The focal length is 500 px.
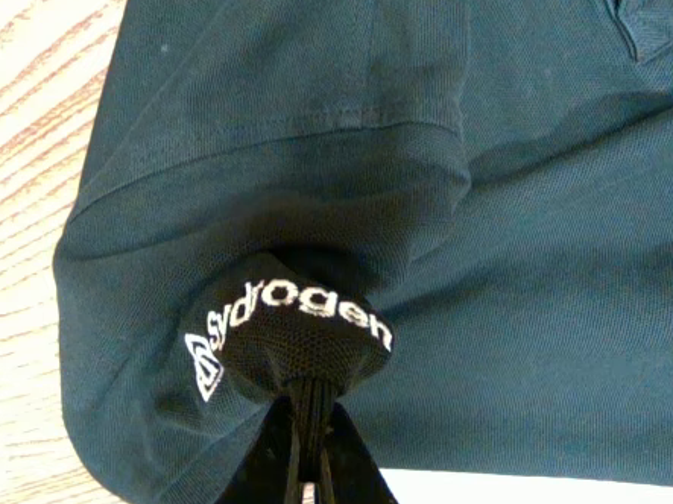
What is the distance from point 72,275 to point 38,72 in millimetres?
73

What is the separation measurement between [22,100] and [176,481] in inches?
5.87

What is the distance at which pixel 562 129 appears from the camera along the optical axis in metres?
0.158

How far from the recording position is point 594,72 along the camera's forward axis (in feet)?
0.507

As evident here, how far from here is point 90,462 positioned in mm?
184

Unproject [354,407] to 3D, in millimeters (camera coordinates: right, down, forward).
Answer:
(6, 56, 178)

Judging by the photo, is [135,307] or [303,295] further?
[135,307]

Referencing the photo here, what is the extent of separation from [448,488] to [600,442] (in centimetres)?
5.6

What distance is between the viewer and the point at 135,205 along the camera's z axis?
0.167 metres

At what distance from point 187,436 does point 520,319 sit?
0.405 ft

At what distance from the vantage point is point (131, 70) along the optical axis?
0.537 feet

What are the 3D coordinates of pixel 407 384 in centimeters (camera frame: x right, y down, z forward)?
(2.5, 4.7, 17.5)

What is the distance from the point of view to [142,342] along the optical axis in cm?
17.3

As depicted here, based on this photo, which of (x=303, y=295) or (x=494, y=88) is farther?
(x=494, y=88)

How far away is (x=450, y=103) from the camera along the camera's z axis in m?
0.157

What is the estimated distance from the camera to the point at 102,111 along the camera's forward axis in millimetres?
167

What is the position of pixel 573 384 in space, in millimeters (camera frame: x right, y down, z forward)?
(81, 46, 172)

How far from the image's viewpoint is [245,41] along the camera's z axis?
0.520 ft

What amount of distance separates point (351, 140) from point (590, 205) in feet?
0.263

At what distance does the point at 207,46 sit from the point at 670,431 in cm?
20.6

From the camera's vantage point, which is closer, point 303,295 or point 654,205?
point 303,295
